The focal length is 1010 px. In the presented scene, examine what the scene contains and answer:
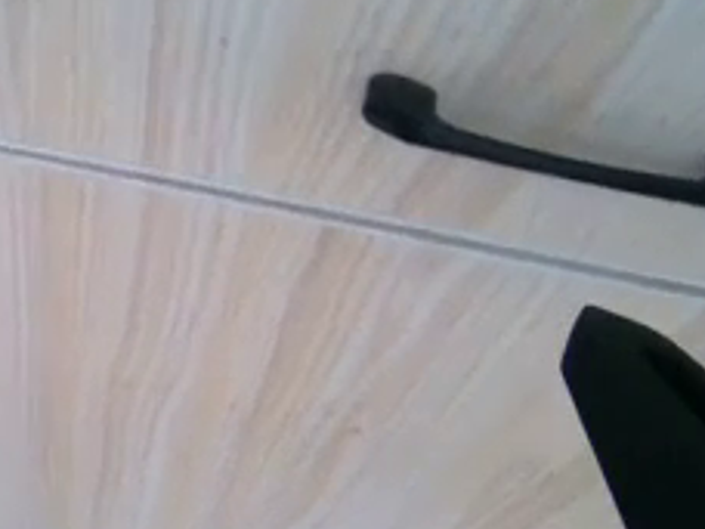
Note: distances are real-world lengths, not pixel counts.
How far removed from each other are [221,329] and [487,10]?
0.192 metres

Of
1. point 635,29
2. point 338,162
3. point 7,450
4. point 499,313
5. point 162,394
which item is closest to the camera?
point 635,29

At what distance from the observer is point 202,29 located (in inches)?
12.33

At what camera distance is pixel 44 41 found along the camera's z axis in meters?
0.319

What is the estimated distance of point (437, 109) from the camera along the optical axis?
1.101 ft

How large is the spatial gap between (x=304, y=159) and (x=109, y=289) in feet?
0.387

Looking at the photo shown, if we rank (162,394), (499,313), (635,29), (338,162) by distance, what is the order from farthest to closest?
(162,394), (499,313), (338,162), (635,29)

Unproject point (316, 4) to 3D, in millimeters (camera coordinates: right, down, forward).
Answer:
(-11, -72, 304)

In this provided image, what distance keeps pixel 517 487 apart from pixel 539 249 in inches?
7.69

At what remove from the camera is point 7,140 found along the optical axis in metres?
0.358

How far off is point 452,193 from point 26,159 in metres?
0.149

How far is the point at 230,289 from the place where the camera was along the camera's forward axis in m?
0.420

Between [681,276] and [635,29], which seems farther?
[681,276]

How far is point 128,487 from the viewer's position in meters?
0.595

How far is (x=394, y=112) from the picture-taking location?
0.322 meters

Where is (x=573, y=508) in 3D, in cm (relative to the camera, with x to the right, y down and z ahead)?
(11.0, 12.6, 55.7)

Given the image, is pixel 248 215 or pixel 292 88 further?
pixel 248 215

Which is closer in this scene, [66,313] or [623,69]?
[623,69]

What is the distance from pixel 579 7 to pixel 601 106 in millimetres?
38

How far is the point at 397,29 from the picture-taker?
311 millimetres

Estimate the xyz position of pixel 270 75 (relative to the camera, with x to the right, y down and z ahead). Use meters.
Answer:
(-0.026, -0.058, 0.327)

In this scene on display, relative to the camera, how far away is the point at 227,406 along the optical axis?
1.646ft

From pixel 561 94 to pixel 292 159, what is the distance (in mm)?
85
